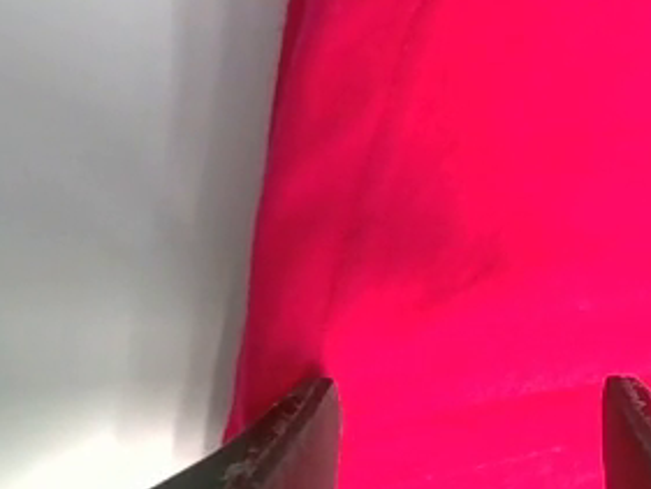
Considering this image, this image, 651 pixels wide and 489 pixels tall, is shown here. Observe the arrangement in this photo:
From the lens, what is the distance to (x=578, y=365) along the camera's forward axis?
0.172 meters

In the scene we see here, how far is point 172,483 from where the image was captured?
0.102m

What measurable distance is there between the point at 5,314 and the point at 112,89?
0.034 meters

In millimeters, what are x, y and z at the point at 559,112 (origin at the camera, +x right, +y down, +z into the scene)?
(37, -21, 141)

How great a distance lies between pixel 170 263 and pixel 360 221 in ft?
0.091

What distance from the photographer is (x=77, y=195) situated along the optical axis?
0.125 m

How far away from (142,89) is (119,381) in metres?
0.045

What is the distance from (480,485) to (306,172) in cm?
8.8

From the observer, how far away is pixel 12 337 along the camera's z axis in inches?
5.17

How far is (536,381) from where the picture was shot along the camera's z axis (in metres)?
0.170

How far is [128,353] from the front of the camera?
139mm

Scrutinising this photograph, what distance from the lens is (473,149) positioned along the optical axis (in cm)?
13.9

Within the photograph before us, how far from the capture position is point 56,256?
12.8 centimetres

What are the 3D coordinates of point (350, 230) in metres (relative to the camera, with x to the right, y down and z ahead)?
(0.004, -0.002, 0.136)

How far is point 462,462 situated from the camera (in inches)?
6.89

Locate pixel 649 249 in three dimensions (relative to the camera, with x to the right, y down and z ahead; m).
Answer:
(0.062, 0.001, 0.165)

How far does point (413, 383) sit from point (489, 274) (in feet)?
0.077

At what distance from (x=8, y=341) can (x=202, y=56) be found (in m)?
0.047
